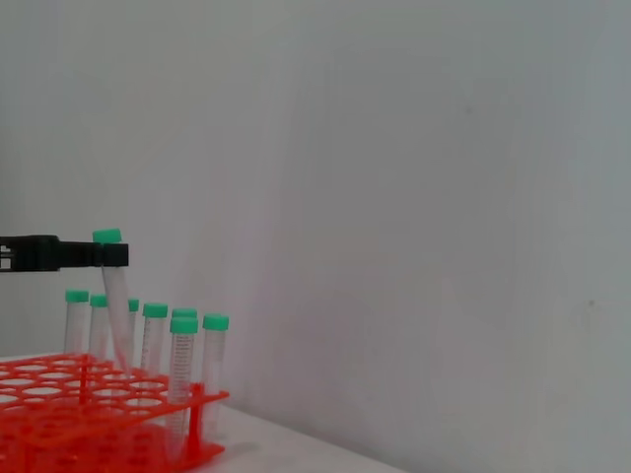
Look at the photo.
extra camera distance pixel (251, 173) compared to pixel (451, 453) = 5.1 in
proximity winner pixel (28, 443) vs pixel (213, 75) = pixel (28, 443)
camera-to-pixel (314, 87) distance = 23.1 in
